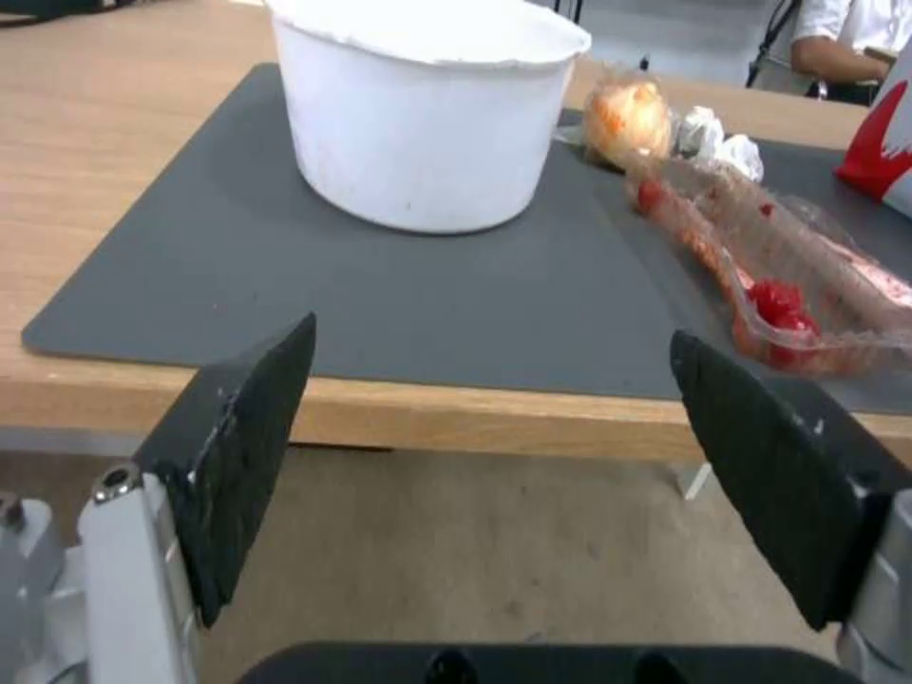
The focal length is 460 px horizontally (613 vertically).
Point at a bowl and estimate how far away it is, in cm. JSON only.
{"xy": [423, 114], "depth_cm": 27.2}
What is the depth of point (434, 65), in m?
0.25
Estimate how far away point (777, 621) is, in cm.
109.3
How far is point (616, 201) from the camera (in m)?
0.40
